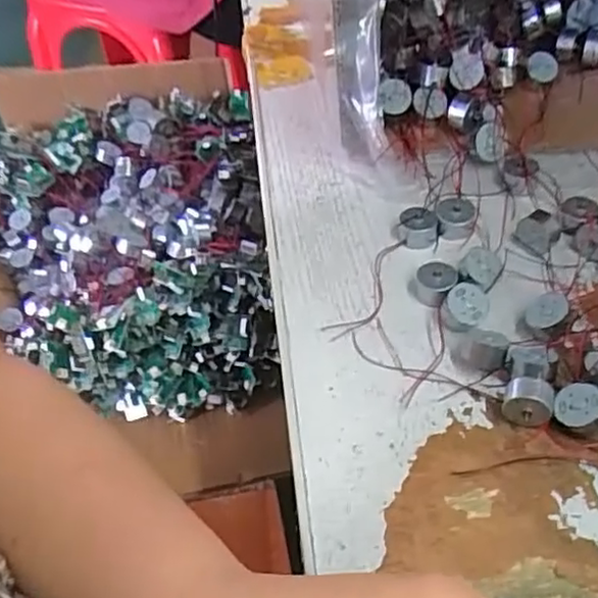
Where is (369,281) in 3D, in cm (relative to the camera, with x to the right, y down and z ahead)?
(4.3, -0.9, 39.8)

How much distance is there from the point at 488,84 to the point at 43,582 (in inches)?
16.32

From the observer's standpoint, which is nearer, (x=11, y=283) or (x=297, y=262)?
(x=297, y=262)

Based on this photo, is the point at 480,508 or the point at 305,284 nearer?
the point at 480,508

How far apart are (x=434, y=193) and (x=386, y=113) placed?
0.270 ft

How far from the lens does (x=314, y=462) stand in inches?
12.22

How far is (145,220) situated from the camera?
0.665 m

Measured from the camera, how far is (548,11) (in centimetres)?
53.6

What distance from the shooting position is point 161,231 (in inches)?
25.60

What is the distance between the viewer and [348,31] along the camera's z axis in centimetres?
41.9

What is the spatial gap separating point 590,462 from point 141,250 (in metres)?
0.444

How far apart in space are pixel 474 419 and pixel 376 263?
12.4 centimetres

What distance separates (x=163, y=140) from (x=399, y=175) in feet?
1.239

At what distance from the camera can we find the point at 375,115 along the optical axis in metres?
0.456

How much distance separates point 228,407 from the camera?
58.8 cm

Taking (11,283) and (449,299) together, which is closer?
(449,299)

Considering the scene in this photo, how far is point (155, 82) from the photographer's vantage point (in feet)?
2.764

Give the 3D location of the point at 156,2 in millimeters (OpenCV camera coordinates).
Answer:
(-227, -486, 1312)

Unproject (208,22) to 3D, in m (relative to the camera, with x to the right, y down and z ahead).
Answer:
(-0.141, -0.457, 1.302)

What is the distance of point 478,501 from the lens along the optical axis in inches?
11.25

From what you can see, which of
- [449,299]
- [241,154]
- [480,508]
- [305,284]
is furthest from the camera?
[241,154]

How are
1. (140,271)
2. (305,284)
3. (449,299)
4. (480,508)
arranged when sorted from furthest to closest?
(140,271)
(305,284)
(449,299)
(480,508)

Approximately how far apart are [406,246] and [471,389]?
0.374ft
